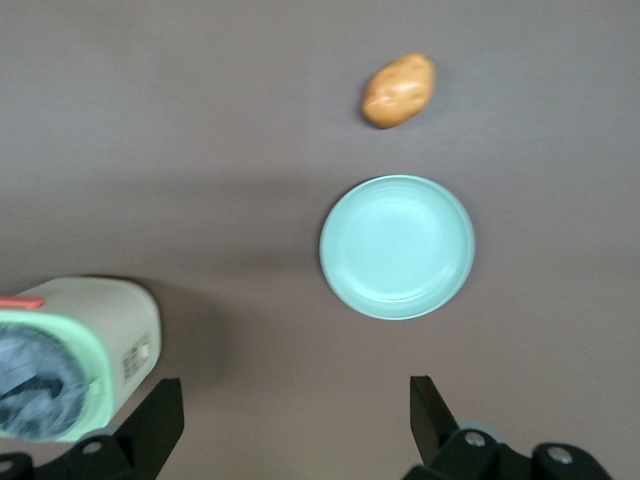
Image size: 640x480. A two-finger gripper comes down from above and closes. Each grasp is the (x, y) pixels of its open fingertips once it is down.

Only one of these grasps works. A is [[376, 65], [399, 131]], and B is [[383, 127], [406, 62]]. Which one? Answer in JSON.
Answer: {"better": "A", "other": "finger_hits_object"}

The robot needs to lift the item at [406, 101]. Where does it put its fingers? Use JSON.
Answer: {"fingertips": [[378, 63], [417, 124]]}

